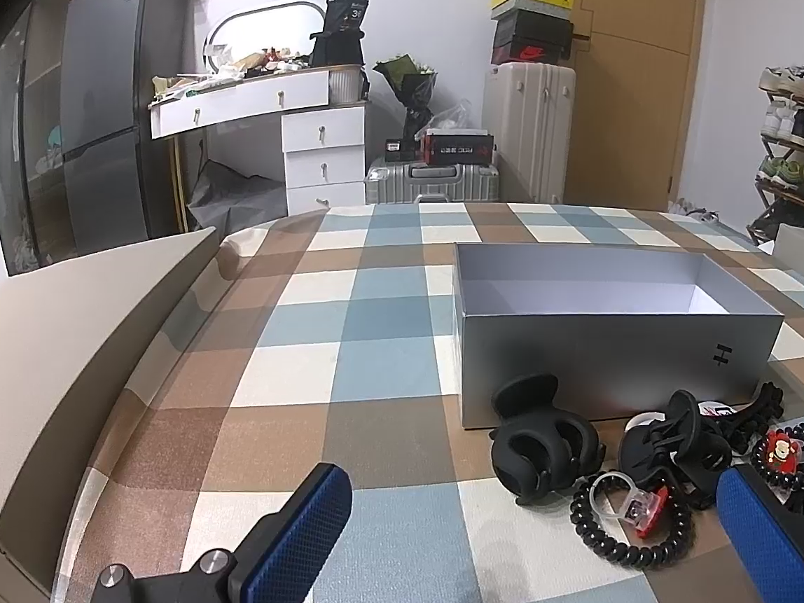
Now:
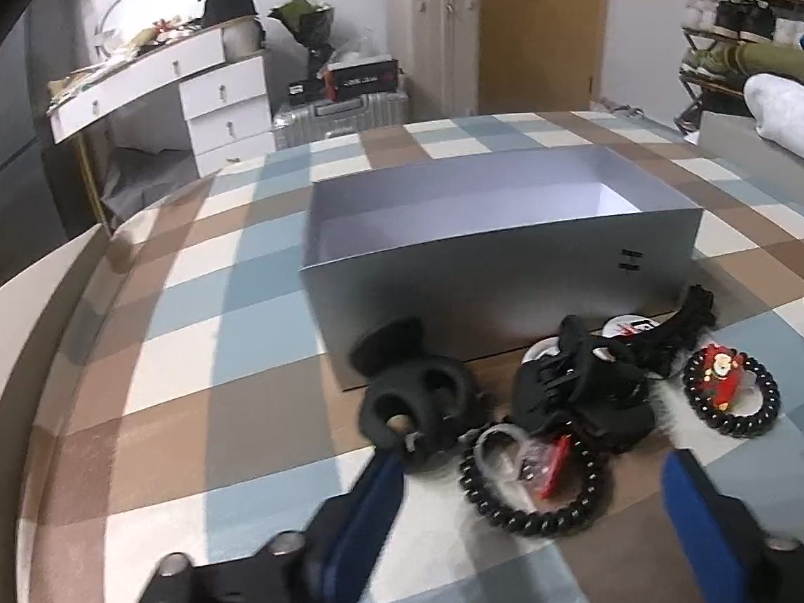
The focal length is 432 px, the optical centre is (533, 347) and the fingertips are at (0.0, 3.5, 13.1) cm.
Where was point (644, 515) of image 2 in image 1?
[717, 561]
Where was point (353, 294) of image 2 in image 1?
[494, 347]
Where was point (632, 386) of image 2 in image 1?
[718, 455]
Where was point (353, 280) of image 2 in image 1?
[496, 335]
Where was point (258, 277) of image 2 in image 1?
[374, 316]
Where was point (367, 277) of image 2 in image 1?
[511, 335]
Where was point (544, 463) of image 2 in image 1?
[648, 506]
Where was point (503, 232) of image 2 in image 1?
[617, 316]
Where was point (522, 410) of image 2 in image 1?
[627, 465]
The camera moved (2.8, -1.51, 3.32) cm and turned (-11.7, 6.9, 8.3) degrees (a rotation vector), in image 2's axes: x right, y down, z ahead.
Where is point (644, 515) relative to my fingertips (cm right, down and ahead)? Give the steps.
In image 1: (717, 561)
Lens distortion: too large to triangulate
Depth by eye ≈ 14.4 cm
Right of the camera ≈ 4.0 cm
Down from the camera ≈ 6.1 cm
Offset = (right, down, depth) - fingertips = (4.0, 6.1, 14.4) - (0.0, 3.5, 13.1) = (4.0, 2.6, 1.3) cm
Between the fingers? no
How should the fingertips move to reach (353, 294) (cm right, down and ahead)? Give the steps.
In image 1: (494, 347)
Lens distortion: too large to triangulate
Depth by eye ≈ 14.8 cm
Right of the camera ≈ -6.6 cm
Down from the camera ≈ -1.9 cm
Offset = (right, down, depth) - fingertips = (-6.6, -1.9, 14.8) - (0.0, 3.5, 13.1) = (-6.6, -5.4, 1.7) cm
Between the fingers? no
